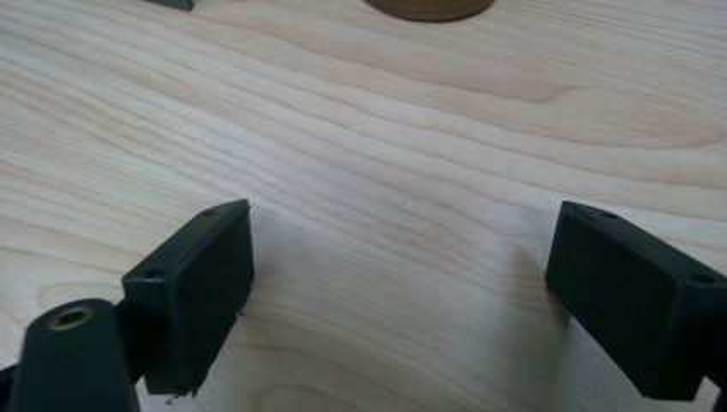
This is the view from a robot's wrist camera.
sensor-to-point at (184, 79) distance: 13.7cm.
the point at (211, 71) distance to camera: 13.9cm.
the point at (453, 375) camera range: 9.0cm.
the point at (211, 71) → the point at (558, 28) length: 13.7cm.
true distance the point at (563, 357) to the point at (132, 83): 16.4cm.
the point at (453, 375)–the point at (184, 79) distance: 13.3cm.
